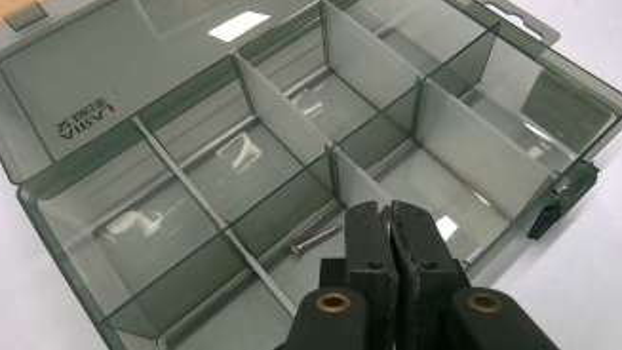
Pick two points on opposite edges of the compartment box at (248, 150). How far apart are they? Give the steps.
Physical size ≈ 20.7 cm
Edge pixels: (38, 231), (537, 40)
Size in pixels = √((537 - 38)² + (231 - 40)²) = 534 px
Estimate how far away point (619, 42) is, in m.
0.223
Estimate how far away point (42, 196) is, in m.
0.153
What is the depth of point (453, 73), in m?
0.179
